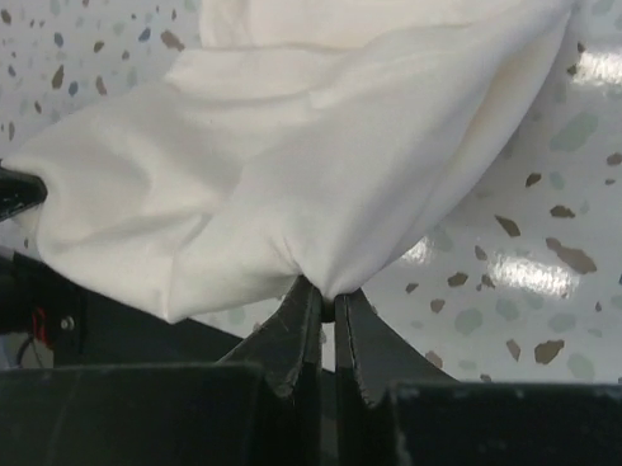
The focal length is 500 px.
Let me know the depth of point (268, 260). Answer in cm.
14.0cm.
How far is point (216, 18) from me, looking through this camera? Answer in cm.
Its depth is about 36.8cm.
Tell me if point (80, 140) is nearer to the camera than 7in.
no
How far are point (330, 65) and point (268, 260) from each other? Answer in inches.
About 8.0in, straight-line.
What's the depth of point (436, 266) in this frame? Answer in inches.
Somewhere near 12.8in.
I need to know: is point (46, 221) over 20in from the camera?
no
